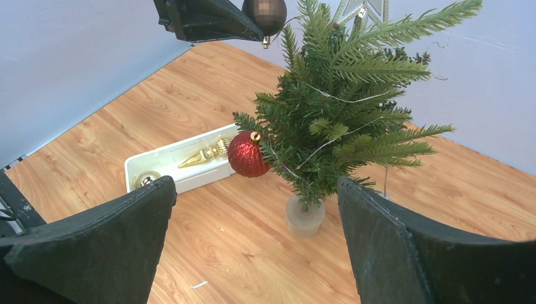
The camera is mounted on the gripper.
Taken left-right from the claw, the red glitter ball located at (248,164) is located 0.5 inches to the left.
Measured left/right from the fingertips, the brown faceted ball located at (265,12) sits 0.2 inches to the right.
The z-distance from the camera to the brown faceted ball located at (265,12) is 10.6 inches.
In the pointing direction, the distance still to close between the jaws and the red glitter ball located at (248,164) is 4.2 inches.
